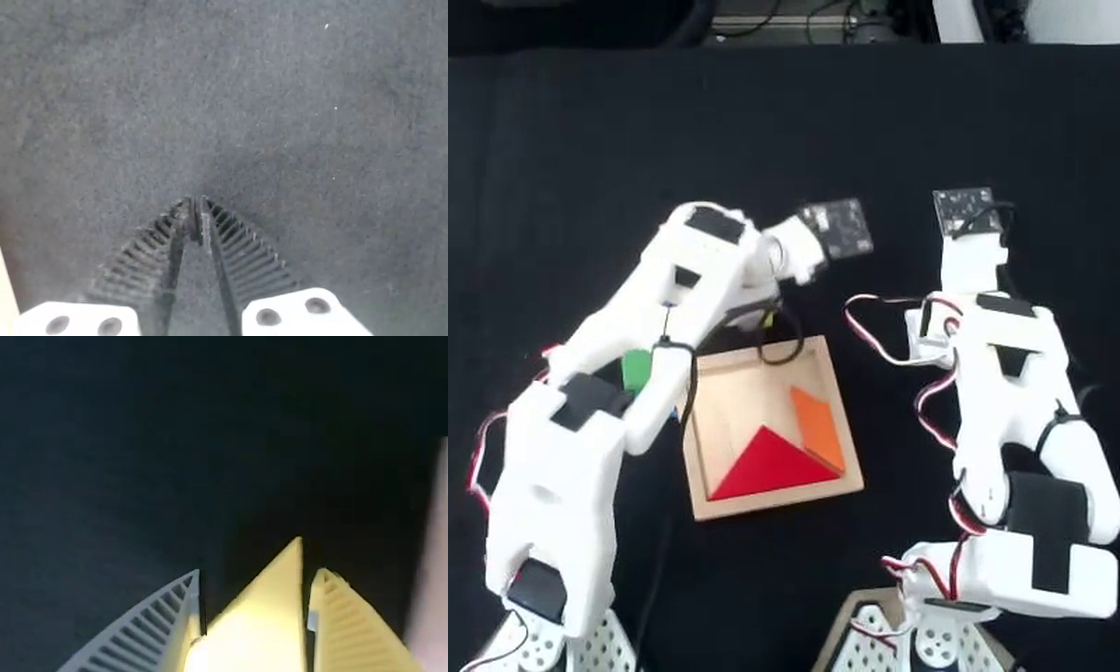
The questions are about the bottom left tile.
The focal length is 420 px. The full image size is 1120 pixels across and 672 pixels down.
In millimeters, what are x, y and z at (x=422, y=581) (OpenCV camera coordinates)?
(51, 20, 107)

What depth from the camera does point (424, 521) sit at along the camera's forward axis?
10.4 centimetres

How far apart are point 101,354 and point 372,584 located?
0.095 m

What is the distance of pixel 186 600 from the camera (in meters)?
0.111

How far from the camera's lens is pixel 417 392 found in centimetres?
9.9

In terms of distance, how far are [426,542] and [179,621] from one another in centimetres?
6.5

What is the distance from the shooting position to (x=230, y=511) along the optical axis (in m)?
0.115

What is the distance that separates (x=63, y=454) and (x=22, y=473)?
1.6 cm

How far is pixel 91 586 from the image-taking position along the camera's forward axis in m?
0.130

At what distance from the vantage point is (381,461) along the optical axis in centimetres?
10.4

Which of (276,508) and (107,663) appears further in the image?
(276,508)

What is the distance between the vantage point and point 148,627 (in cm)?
9.9

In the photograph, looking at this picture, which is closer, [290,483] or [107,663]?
[107,663]

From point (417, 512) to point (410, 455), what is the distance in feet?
0.047

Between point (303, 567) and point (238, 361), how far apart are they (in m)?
0.056

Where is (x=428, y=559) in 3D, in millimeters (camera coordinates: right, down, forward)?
(52, 14, 105)

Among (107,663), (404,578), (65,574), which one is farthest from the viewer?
(65,574)

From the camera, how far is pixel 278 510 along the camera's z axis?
11.2cm

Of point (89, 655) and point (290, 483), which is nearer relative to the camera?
point (89, 655)

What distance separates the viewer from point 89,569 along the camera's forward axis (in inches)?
5.06

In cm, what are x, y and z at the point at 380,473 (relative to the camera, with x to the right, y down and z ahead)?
(3.9, -0.8, 10.5)

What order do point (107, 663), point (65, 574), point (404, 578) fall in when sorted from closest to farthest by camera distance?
point (107, 663) → point (404, 578) → point (65, 574)

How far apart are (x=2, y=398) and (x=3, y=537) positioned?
0.043m
